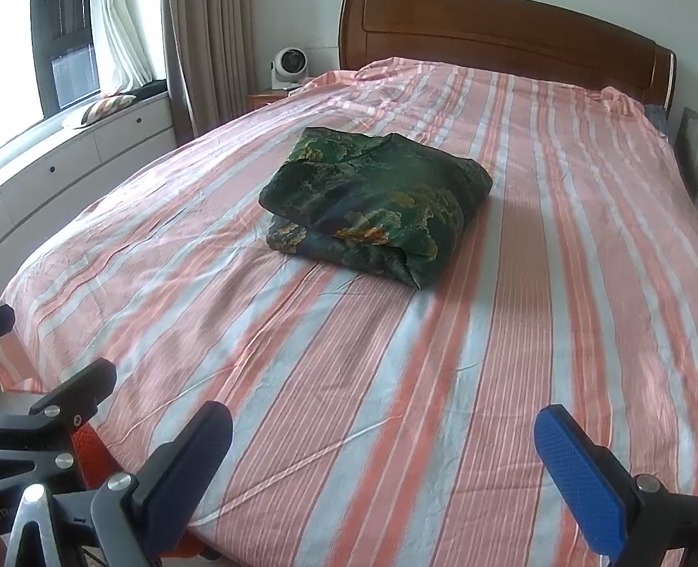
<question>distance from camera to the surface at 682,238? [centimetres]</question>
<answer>55.3 cm</answer>
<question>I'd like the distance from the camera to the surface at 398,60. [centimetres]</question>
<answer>157.0 cm</answer>
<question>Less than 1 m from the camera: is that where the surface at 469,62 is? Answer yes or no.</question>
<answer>no</answer>
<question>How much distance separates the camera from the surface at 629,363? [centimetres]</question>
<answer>34.9 cm</answer>
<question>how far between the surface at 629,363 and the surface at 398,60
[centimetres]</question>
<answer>175.2 cm</answer>
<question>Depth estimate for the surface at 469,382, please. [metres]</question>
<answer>0.357 m</answer>
